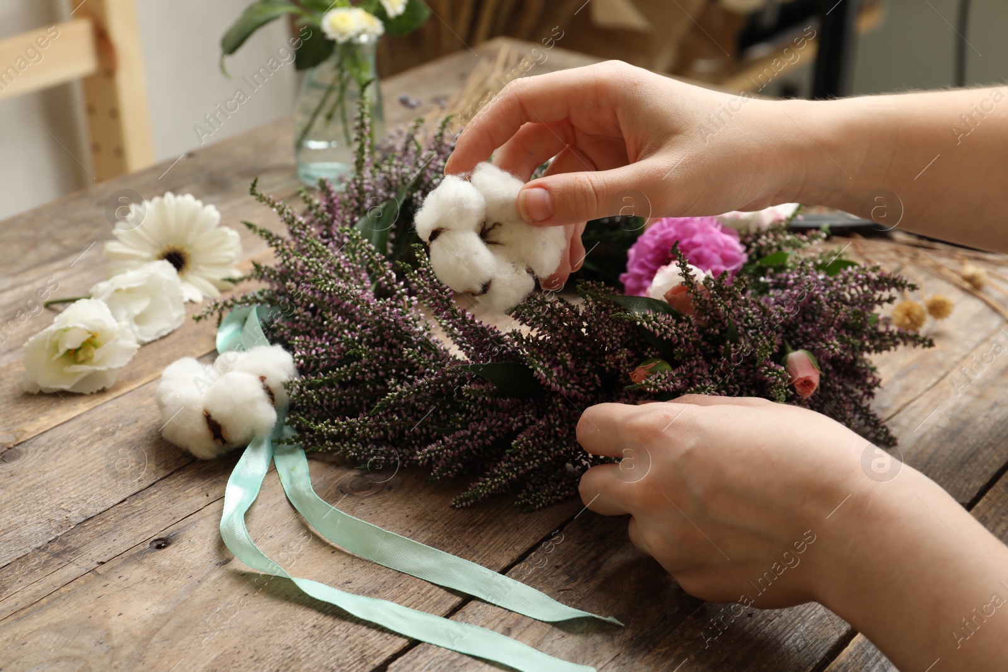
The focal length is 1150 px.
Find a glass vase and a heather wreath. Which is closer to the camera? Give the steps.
Glass vase: at (336, 110), depth ≈ 85.2 cm
Heather wreath: at (552, 341), depth ≈ 56.9 cm
Comparison: 56.9 < 85.2
Answer: heather wreath
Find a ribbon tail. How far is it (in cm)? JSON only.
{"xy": [412, 550], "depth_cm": 52.8}
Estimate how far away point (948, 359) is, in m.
0.689
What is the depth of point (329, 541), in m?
0.540
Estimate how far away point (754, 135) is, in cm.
58.7
